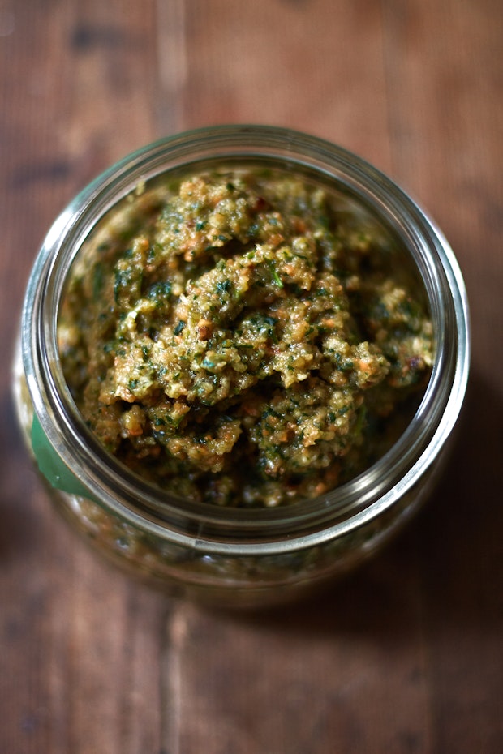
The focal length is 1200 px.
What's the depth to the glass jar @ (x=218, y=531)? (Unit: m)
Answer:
About 0.269 m.
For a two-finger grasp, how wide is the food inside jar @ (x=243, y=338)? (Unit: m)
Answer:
About 0.086 m.
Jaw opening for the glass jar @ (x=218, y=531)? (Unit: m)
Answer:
About 0.102 m.
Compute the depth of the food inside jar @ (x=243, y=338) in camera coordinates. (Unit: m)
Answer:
About 0.268 m.
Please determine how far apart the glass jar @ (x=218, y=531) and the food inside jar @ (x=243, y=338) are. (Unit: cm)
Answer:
About 4.4 cm.
